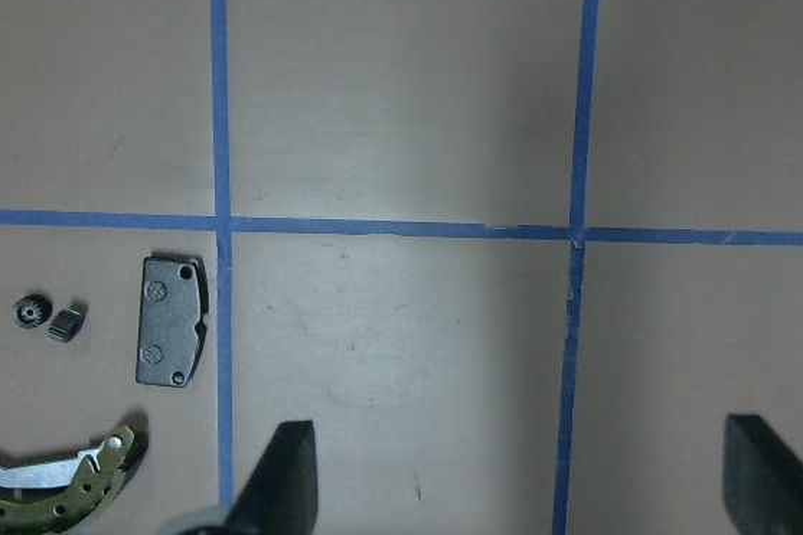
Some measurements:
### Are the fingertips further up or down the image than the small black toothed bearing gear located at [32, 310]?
down

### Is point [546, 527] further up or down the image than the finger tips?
down

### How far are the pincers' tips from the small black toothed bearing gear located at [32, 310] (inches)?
approximately 16.4 inches

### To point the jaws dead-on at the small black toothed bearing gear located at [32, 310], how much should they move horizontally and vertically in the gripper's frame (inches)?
11.9 inches to the left and 2.1 inches down

